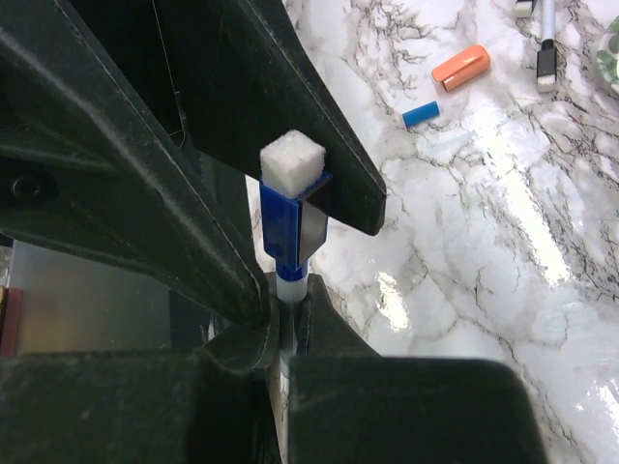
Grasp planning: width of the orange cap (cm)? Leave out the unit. 2.3
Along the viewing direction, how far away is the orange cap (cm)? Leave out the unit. 30.9
